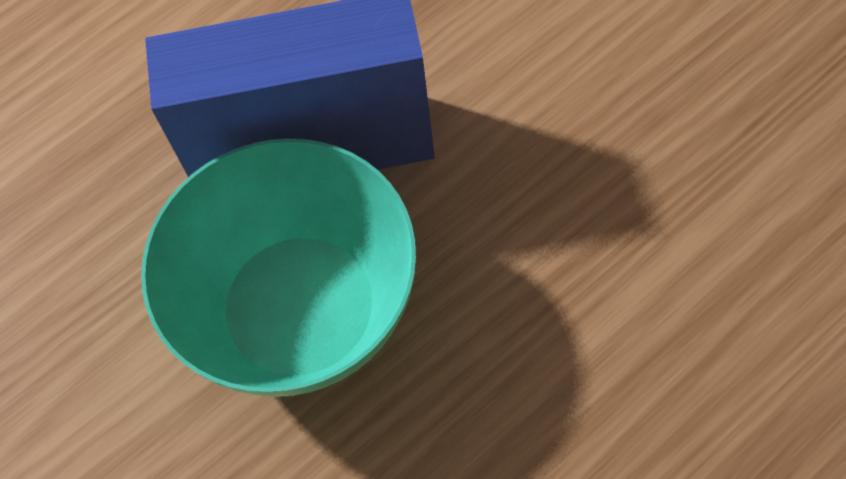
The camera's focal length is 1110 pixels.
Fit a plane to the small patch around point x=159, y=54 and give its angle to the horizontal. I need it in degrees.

0 degrees

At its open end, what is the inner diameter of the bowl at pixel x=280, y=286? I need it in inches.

4.2 inches

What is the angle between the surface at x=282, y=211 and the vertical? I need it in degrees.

31 degrees

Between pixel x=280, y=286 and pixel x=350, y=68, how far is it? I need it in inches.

4.1 inches

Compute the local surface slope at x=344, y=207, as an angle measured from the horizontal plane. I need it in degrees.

62 degrees

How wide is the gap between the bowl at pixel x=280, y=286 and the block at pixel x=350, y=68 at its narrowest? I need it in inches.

0.3 inches

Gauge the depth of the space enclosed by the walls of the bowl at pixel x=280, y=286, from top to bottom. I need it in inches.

1.9 inches

